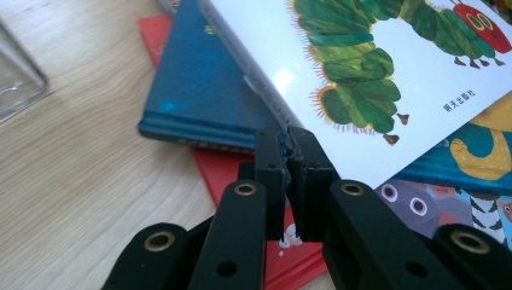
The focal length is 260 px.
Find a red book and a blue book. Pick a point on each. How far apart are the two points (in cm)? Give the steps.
Red book: pixel (214, 170), depth ≈ 13.0 cm
Blue book: pixel (199, 100), depth ≈ 12.5 cm
Difference in the image plane ≈ 3.4 cm
Depth difference = 13.0 − 12.5 = 0.5 cm
Distance = √(difference in the image plane² + depth difference²) = √(3.4² + 0.5²) = 3.4 cm
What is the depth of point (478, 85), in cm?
14.1
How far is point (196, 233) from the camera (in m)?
0.066
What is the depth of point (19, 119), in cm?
13.6
